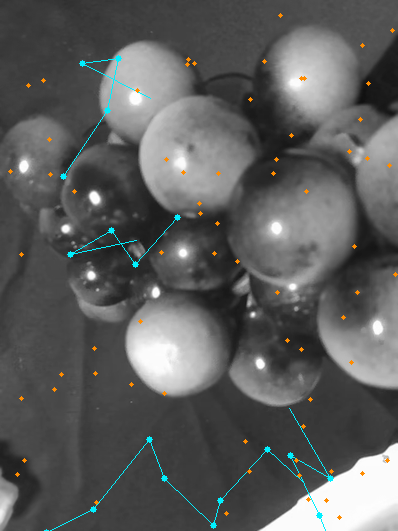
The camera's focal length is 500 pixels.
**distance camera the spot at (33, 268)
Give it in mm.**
357

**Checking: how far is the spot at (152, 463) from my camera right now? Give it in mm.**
365

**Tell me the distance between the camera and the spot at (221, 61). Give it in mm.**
343

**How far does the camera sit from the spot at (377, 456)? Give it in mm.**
363

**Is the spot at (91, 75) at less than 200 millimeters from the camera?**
No.

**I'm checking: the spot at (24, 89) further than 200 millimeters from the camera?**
Yes.

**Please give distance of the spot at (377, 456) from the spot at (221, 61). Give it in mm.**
297

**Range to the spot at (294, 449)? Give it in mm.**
361

